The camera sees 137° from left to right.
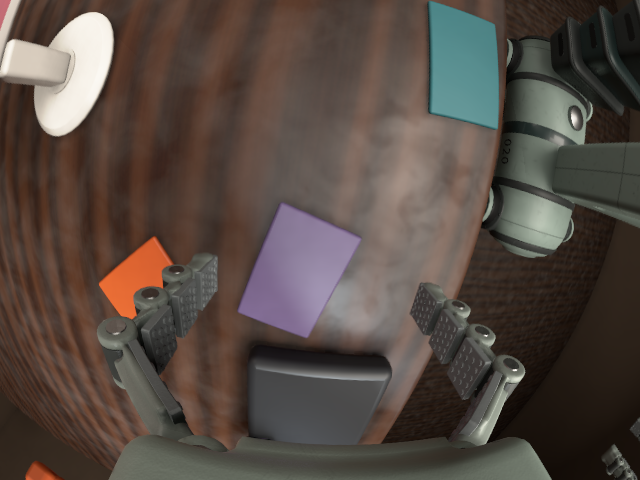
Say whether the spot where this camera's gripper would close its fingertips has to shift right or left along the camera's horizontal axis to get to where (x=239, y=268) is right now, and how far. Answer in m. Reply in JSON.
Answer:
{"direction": "left", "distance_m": 0.062}

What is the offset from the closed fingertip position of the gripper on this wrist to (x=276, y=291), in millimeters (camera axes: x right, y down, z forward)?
(-33, 13, 55)

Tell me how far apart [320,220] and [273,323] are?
0.095 metres

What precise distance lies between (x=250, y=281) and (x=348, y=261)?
0.076m

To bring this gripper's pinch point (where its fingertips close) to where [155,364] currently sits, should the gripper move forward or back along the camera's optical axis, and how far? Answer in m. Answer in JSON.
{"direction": "back", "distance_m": 0.072}

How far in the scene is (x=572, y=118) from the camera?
0.348 m

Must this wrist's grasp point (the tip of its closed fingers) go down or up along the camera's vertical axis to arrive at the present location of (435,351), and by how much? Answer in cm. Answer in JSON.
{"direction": "down", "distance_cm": 2.9}

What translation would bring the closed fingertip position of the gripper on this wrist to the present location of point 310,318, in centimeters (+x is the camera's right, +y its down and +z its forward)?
(-0.7, 3.7, 6.4)

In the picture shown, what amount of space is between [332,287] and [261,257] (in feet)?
0.192

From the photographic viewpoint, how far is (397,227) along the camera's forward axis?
195 mm

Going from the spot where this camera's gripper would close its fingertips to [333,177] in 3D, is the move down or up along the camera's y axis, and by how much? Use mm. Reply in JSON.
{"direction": "up", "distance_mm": 70}

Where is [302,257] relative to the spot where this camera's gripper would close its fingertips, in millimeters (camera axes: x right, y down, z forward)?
(-12, -14, 47)

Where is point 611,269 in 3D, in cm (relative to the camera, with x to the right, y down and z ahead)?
(206.7, 20.9, 106.1)

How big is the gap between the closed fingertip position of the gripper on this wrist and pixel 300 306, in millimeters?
67

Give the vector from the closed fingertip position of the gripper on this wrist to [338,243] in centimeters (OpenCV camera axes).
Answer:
(1.4, -2.4, 4.4)

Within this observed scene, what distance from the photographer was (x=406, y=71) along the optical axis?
0.519 ft

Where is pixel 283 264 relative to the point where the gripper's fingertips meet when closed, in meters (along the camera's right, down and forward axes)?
(-0.027, -0.009, 0.048)

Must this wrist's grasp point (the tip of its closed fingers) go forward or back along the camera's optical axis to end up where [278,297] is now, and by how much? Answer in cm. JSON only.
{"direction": "forward", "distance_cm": 5.7}

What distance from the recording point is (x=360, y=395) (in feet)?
0.693

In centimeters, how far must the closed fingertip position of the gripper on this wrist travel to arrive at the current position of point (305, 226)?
5.5
